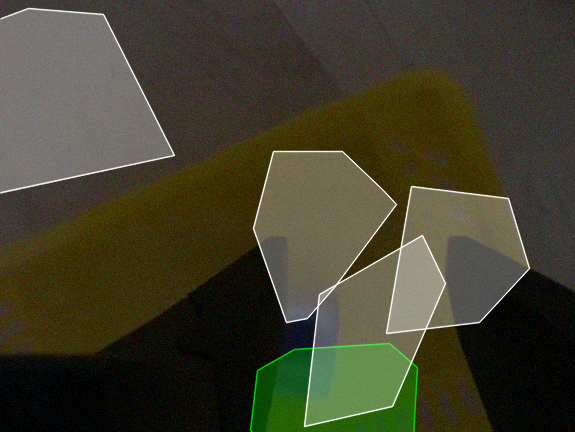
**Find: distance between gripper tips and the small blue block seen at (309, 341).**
The Euclidean distance from the gripper fingertips to the small blue block seen at (309, 341) is 3.6 cm.

